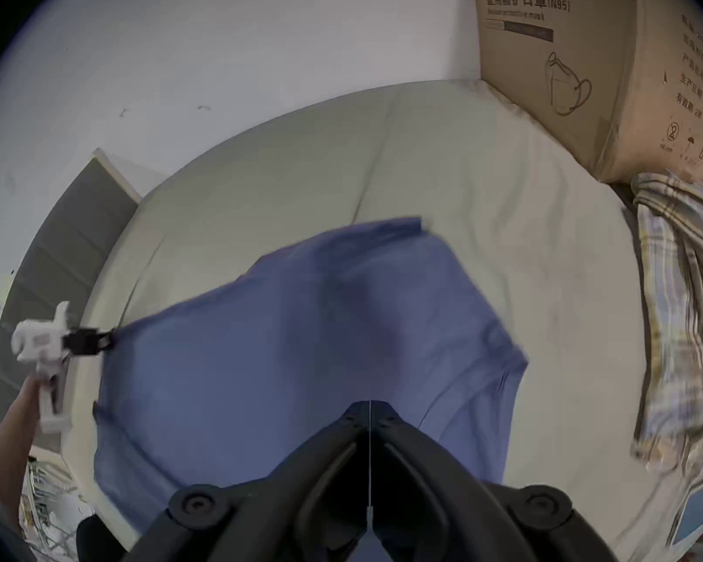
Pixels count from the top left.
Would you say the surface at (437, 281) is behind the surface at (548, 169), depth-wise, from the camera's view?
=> Nope
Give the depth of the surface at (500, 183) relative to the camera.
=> About 27.4 cm
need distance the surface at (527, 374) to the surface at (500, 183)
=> About 24.4 cm
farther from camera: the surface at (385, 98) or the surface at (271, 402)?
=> The surface at (385, 98)
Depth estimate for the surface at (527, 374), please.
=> About 15.8 cm
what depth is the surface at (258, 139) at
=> About 61.5 cm
